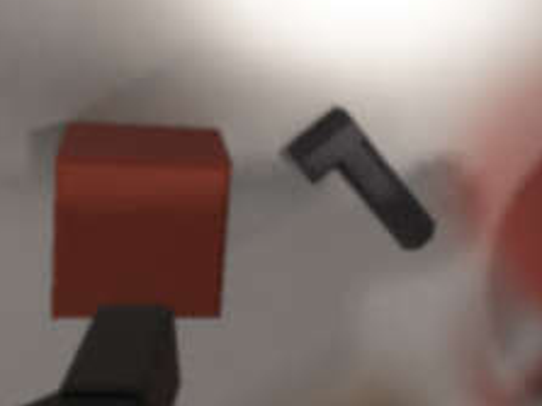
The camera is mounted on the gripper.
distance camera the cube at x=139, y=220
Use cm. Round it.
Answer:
17 cm
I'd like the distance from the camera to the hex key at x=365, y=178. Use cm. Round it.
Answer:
20 cm
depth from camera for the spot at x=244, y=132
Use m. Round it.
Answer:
0.20 m
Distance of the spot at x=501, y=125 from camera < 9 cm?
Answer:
No
